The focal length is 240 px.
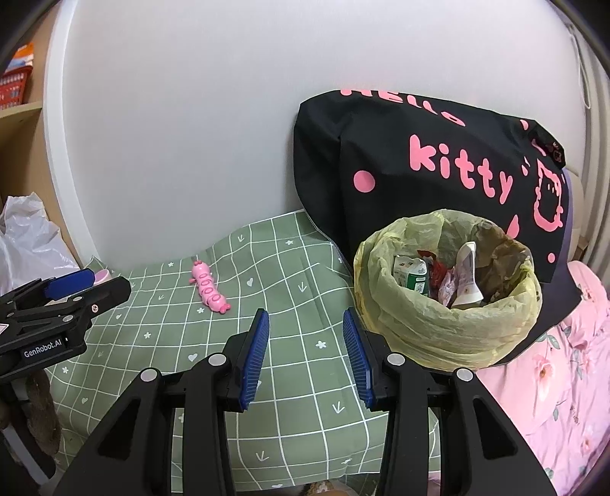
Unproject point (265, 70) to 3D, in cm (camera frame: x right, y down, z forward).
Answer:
(-7.1, -33.1, 31.6)

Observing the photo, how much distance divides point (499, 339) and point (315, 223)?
1.109 feet

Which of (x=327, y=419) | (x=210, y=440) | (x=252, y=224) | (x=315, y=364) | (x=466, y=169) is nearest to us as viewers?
(x=210, y=440)

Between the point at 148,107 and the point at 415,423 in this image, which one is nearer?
the point at 415,423

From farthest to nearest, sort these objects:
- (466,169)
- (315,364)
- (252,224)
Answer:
1. (252,224)
2. (466,169)
3. (315,364)

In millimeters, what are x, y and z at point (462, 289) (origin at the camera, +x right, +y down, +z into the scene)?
(208, 43, 260)

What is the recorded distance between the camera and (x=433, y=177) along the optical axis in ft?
1.092

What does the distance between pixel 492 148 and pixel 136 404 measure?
1.893 feet

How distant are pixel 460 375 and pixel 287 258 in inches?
13.59

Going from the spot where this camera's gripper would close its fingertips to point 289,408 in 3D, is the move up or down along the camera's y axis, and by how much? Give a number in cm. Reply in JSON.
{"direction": "down", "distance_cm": 13.9}

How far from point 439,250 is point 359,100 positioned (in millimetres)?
289

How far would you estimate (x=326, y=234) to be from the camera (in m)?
0.415

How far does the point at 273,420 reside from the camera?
218mm

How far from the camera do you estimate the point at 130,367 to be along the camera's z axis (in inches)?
10.19

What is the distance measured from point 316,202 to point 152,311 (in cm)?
36.7

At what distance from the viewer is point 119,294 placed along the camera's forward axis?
0.407 ft

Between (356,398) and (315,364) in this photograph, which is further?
(315,364)

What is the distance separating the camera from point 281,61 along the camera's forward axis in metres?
0.311

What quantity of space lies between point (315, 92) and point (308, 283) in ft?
1.116

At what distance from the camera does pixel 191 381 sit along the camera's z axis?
6.2 centimetres

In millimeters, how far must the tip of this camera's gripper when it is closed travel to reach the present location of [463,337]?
165

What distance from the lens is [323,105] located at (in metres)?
0.342

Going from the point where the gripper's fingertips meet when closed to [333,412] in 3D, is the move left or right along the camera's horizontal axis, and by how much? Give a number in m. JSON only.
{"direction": "right", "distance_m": 0.030}

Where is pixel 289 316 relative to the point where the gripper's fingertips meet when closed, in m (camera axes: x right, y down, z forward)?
(-0.026, 0.056, 0.228)

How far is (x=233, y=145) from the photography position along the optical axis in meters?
0.385

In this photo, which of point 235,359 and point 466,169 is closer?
point 235,359

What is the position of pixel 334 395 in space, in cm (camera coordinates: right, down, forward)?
(3.4, 16.4, 24.4)
